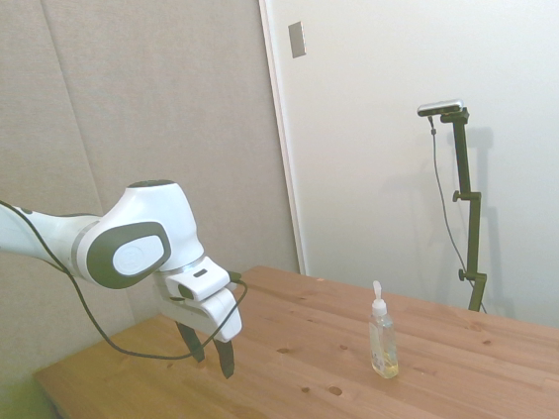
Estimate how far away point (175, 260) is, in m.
0.59
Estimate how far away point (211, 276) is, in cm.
59.4
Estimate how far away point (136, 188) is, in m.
0.56
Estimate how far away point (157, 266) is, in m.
0.55
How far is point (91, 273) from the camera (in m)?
0.50
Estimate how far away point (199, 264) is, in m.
0.61
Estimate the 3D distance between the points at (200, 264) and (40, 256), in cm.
21.8
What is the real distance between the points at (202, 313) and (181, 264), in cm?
8.5
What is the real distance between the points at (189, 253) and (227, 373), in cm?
22.5
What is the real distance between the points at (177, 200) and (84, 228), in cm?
12.8
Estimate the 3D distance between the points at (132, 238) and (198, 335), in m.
0.28
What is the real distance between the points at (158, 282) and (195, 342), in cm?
16.7
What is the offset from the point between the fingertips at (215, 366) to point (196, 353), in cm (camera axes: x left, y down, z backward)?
3.9, -1.8, -1.5
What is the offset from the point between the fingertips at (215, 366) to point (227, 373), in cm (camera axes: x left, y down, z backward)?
-3.1, -0.1, 3.9
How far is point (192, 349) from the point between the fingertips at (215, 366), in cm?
5.2
